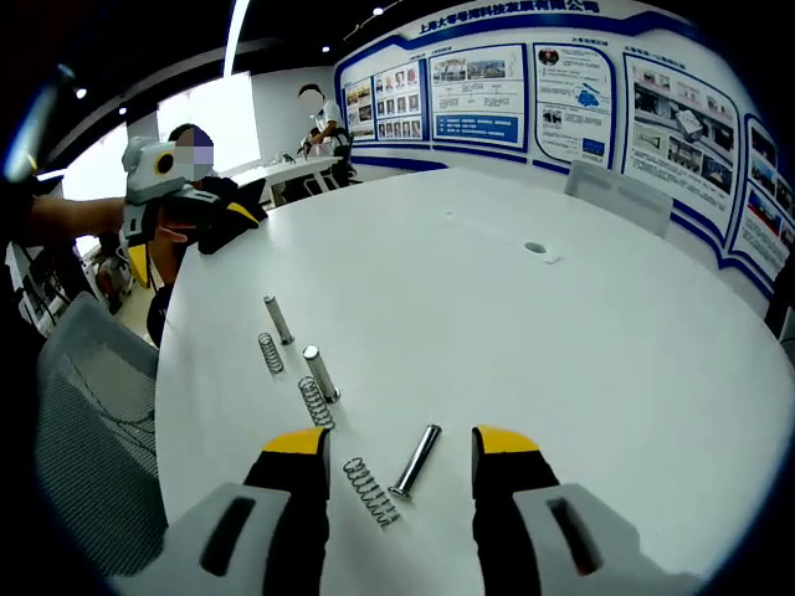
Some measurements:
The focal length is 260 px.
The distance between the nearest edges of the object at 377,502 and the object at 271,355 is 11.5 cm.
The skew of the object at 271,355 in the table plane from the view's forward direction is 36°.
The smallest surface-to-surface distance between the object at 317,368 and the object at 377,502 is 5.3 cm.
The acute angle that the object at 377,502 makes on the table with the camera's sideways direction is 55°.
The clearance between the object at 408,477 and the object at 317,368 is 7.6 cm.
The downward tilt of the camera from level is 36°.
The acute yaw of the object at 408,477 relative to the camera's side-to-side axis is 66°.
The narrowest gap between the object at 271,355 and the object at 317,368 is 5.8 cm.
